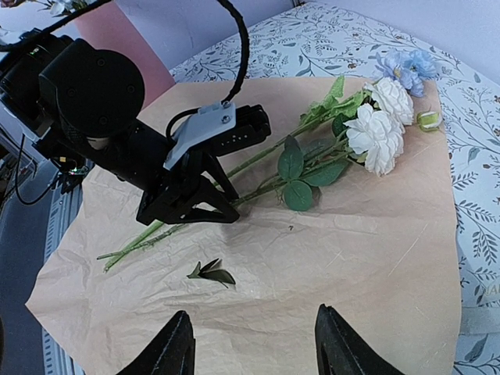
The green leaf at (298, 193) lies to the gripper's right.
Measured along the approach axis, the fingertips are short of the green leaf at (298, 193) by 19.2cm.
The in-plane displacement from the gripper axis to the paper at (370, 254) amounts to 11.2cm right and 6.8cm down.
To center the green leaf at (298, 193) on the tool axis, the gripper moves 5.0cm right and 4.1cm down.
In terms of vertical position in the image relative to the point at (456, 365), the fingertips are further up.
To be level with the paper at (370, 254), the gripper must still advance 11.7cm.
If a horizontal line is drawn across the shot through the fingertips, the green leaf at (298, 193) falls above it.
